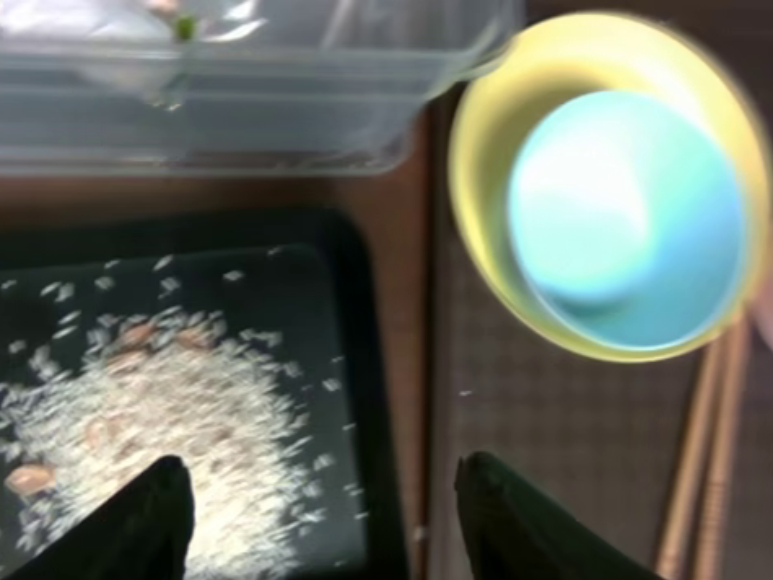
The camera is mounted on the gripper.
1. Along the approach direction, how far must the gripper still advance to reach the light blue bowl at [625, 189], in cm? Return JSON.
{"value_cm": 21.4}
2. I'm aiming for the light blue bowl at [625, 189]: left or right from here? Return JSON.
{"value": "right"}
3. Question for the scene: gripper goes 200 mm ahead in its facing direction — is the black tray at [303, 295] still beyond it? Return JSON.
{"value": false}
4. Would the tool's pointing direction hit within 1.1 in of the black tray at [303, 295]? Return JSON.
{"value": false}
